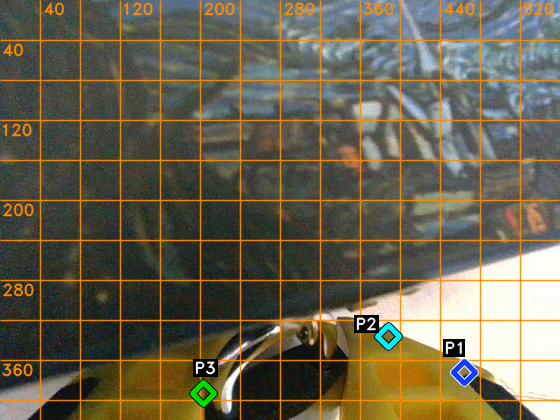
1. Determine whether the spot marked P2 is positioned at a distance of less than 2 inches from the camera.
No.
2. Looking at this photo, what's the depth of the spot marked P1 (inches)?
2.5
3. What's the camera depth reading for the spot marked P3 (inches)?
2.4
